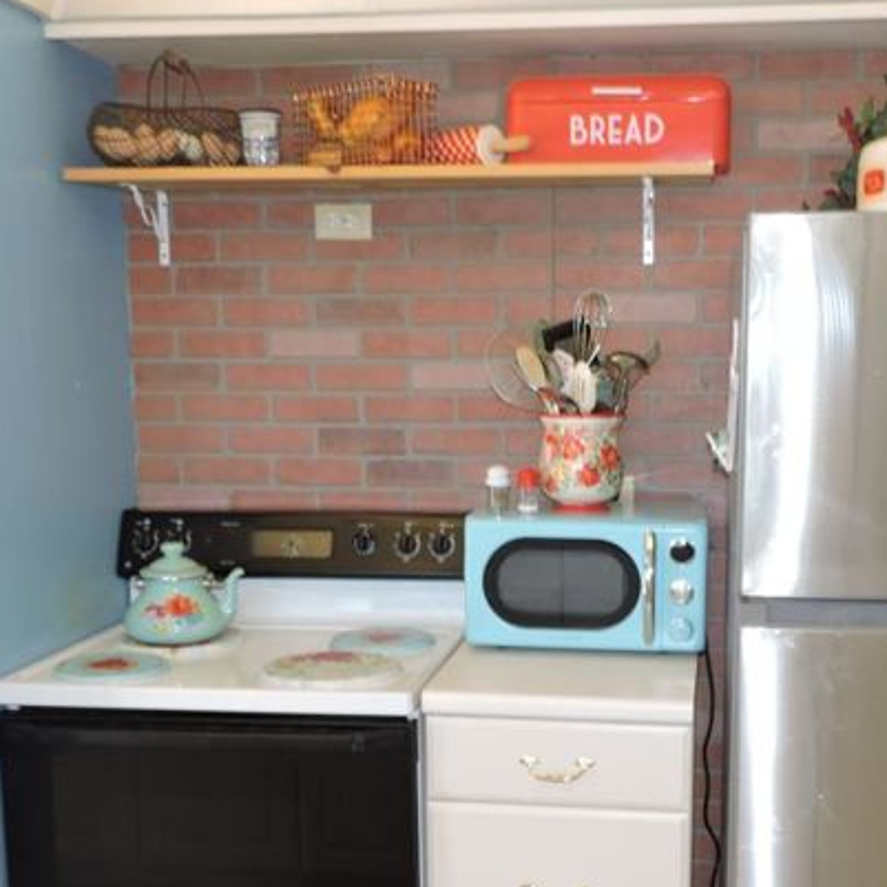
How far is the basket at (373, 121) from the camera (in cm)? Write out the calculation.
Opposite edges: (294, 122), (435, 117)
Actual size ≈ 28.5 cm
Size in the image = √((435 − 294)² + (122 − 117)²) = 141 px
Focal length ≈ 1350 px
Distance = focal length × actual size ÷ size in the image = 1350 × 28.5 ÷ 141 = 272.9 cm
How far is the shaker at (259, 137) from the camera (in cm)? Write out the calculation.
Opposite edges: (259, 109), (259, 166)
Actual size ≈ 11.2 cm
Size in the image = 166 − 109 = 57 px
Distance = focal length × actual size ÷ size in the image = 1350 × 11.2 ÷ 57 = 265.3 cm
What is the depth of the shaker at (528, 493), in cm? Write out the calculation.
Opposite edges: (527, 466), (530, 514)
Actual size ≈ 9.2 cm
Size in the image = √((530 − 527)² + (514 − 466)²) = 48 px
Distance = focal length × actual size ÷ size in the image = 1350 × 9.2 ÷ 48 = 258.7 cm
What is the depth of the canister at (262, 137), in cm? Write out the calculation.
Opposite edges: (259, 108), (259, 166)
Actual size ≈ 11.3 cm
Size in the image = 166 − 108 = 58 px
Distance = focal length × actual size ÷ size in the image = 1350 × 11.3 ÷ 58 = 263.0 cm
